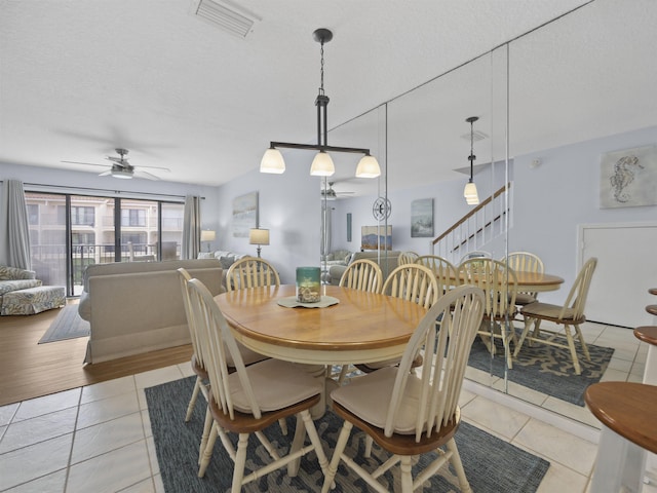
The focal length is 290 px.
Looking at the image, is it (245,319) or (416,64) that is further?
(416,64)

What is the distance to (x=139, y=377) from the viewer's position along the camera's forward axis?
2.31 metres

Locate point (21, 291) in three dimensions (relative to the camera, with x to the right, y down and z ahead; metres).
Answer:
(-4.37, 0.63, 4.12)

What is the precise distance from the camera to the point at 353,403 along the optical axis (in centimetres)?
112

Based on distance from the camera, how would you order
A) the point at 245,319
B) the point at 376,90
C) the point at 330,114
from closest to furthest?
the point at 245,319
the point at 376,90
the point at 330,114

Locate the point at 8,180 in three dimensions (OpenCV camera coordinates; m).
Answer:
(-5.51, -1.14, 5.00)

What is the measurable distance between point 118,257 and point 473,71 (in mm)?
7030

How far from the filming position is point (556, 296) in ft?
6.86

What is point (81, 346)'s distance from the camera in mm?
2967

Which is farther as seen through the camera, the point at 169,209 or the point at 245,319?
the point at 169,209

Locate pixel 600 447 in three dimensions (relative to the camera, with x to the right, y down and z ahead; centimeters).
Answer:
(68, 50, 72)

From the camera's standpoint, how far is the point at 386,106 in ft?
9.64

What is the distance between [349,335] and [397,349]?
0.19 m

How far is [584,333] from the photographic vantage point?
6.33ft

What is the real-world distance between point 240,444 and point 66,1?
245 centimetres

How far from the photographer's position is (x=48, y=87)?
2.56 metres

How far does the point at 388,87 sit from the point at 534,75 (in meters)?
1.08

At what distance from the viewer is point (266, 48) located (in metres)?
2.02

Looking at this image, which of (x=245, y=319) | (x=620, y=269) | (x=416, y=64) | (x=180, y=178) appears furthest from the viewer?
(x=180, y=178)

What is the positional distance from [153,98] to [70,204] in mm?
4521

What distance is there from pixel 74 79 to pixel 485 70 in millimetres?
3316

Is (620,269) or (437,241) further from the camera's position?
(437,241)

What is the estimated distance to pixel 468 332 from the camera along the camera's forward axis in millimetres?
995
